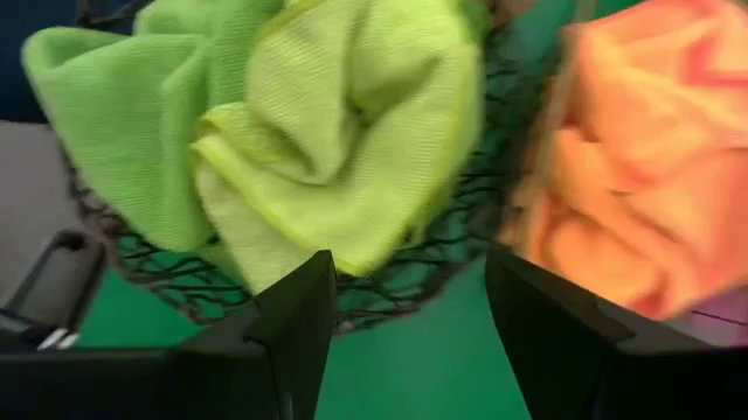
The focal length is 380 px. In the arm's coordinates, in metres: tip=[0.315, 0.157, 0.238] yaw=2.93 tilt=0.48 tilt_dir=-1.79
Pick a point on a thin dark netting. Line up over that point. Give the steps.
Thin dark netting: at (386, 286)
Where the gripper would land: (385, 262)
Offset right in the image: about 0.001 m
Offset up in the image: about -0.017 m
Image right, in the arm's axes = (cos(yaw), sin(yaw)) = (cos(2.93), sin(2.93)) = (-0.978, 0.210)
Image up, in the arm's axes = (-sin(yaw), cos(yaw)) = (-0.210, -0.978)
Move = offset right * image right + offset up * image up = 0.001 * (-0.978, 0.210) + (-0.017) * (-0.210, -0.978) = (0.003, 0.017) m
Target = tip + move = (0.315, 0.157) + (0.003, 0.017) = (0.318, 0.174) m
Length of the move = sqrt(0.003^2 + 0.017^2) = 0.017 m
Lined up to begin with (within 0.02 m)? 0.017 < 0.02, so yes
